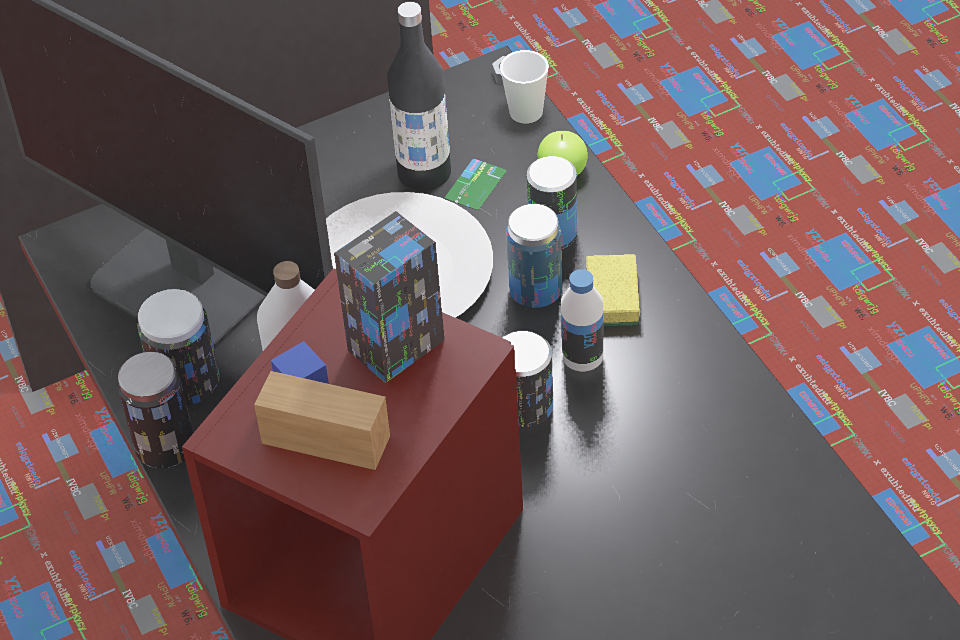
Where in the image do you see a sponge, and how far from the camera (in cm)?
(616, 287), 291.5 cm

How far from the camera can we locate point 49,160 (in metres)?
3.002

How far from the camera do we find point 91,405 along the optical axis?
3.720m

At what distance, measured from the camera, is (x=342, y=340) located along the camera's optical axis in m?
2.502

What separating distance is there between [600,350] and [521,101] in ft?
1.499

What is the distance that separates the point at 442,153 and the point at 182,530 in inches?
26.33

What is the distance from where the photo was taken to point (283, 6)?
3426mm

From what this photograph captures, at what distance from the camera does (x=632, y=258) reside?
294.8 centimetres

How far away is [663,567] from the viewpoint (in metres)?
2.658

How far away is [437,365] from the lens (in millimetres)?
2472

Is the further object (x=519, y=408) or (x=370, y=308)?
(x=519, y=408)

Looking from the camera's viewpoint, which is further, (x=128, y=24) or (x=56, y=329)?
(x=56, y=329)

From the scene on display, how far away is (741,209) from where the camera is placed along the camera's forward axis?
394.6cm

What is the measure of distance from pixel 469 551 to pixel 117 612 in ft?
3.342

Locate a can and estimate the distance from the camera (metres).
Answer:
(555,192), 2.914 metres

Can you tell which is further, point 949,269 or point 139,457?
point 949,269

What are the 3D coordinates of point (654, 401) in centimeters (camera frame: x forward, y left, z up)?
(282.5, -22.3, -10.4)

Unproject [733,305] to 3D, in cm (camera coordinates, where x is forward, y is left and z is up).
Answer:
(379.9, -43.6, 2.5)

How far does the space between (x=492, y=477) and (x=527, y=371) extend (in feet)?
0.627
